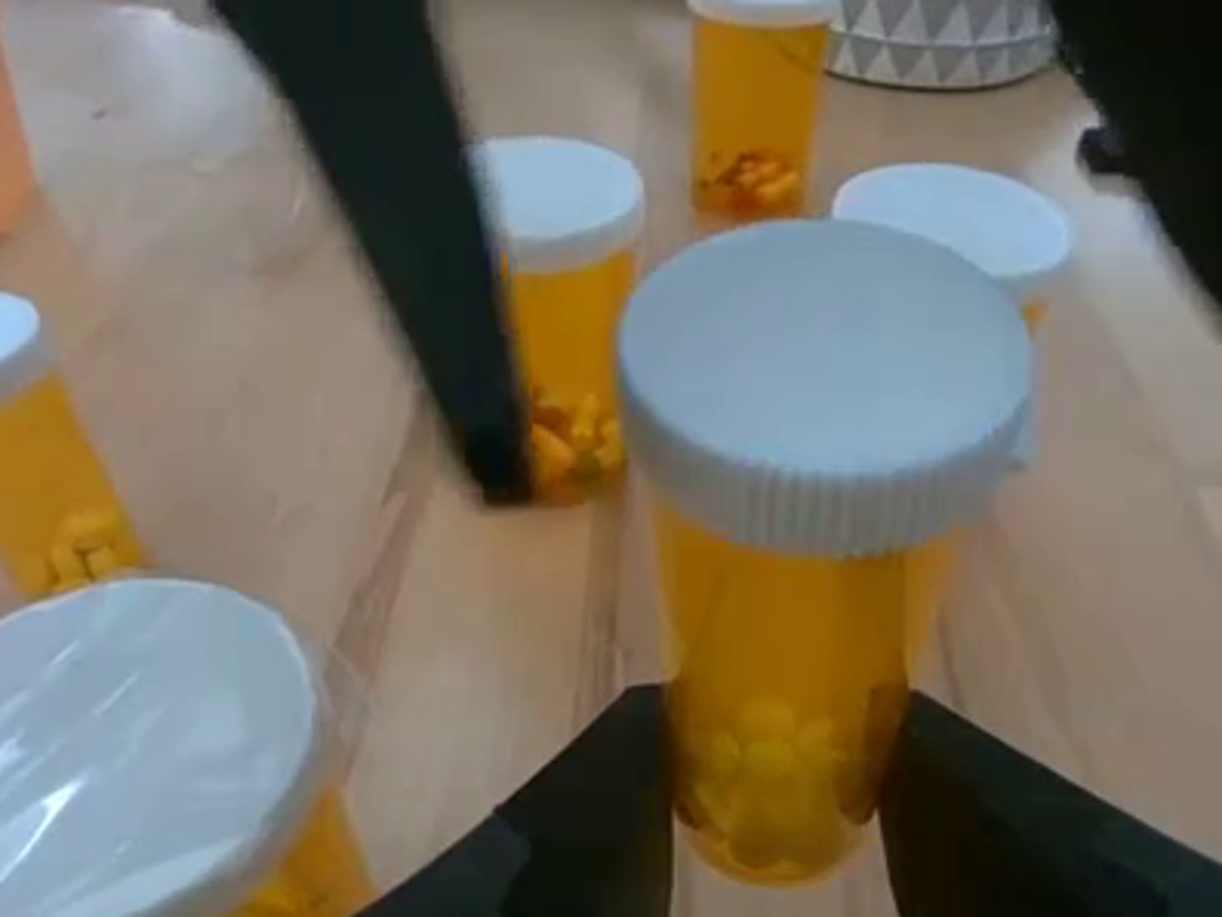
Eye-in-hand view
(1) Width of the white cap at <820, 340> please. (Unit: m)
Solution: Approx. 0.023 m.
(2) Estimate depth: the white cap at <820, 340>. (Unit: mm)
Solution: Approx. 60 mm.
